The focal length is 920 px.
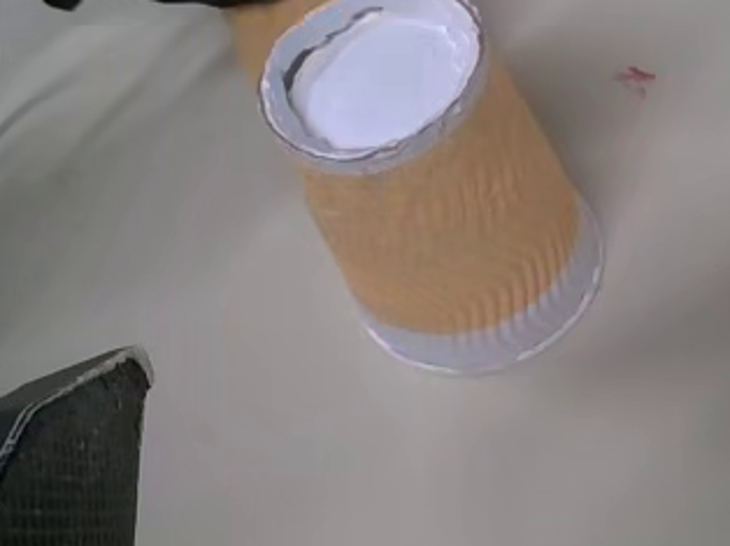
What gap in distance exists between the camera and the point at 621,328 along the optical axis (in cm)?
24.1

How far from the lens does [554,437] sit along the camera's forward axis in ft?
0.76

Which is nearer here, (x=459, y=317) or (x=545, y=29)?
(x=459, y=317)

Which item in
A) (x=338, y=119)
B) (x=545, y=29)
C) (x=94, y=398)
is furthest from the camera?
(x=545, y=29)

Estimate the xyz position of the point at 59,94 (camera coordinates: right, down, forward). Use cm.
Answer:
(-12.8, -7.5, 38.4)

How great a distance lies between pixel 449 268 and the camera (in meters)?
0.21

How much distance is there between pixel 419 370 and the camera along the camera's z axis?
0.25 metres

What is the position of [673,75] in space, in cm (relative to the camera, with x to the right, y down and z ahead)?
(9.4, -6.0, 27.9)

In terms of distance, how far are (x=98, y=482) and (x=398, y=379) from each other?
0.562ft

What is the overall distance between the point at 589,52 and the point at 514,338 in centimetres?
11.0

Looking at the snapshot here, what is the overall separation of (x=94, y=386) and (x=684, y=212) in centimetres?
20.1

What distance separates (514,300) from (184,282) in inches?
4.81

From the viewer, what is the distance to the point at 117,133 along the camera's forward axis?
0.36m

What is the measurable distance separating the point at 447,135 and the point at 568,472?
9.0 centimetres

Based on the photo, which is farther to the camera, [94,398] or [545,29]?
[545,29]

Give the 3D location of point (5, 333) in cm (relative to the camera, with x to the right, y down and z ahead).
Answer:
(-12.5, 2.1, 31.9)

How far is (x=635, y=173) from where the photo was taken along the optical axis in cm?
26.4

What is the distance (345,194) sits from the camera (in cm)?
20.2

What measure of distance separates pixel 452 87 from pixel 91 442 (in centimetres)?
13.0

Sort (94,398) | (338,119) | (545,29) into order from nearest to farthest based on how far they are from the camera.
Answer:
(94,398), (338,119), (545,29)

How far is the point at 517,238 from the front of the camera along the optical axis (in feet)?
0.71

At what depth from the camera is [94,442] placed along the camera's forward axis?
3.43 inches
